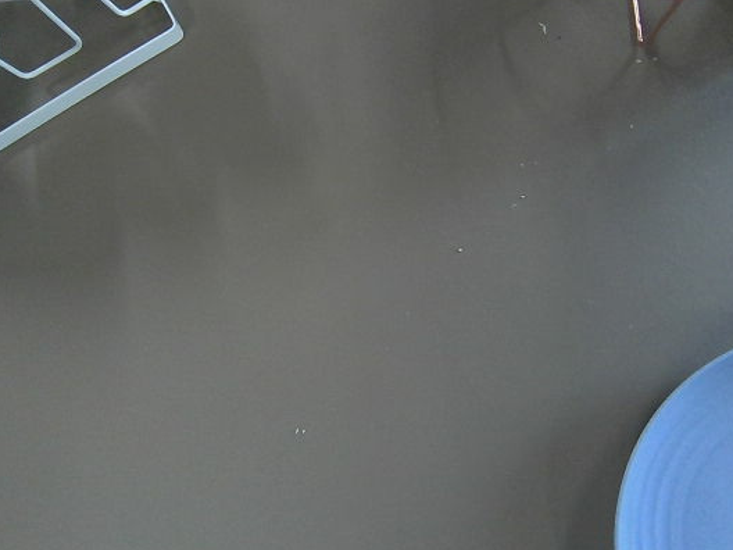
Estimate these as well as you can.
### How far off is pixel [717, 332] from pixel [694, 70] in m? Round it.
Estimated: 0.16 m.

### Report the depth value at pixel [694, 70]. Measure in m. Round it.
That's 0.38 m.

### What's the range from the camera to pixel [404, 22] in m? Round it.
0.40 m or so.

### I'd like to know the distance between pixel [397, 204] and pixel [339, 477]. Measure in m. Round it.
I get 0.16 m.

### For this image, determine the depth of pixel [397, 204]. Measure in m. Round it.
The camera is 0.39 m from pixel [397, 204].

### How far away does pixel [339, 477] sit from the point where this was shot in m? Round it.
Approximately 0.37 m.

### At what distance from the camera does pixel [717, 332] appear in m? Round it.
Roughly 0.37 m.

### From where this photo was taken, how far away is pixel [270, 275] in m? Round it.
Estimated at 0.39 m.

